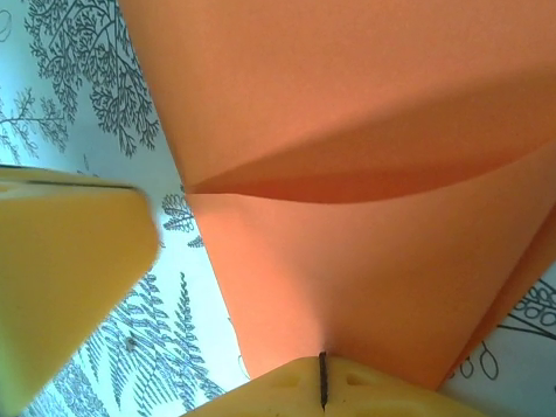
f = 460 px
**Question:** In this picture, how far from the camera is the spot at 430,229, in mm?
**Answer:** around 65 millimetres

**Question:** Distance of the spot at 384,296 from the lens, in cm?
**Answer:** around 7.5 centimetres

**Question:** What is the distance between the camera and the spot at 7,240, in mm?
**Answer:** around 71 millimetres

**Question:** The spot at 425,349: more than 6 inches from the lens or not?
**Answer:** no

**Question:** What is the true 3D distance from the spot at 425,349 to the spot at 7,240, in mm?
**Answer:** around 67 millimetres

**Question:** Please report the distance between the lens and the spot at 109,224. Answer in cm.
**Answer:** around 8.6 centimetres

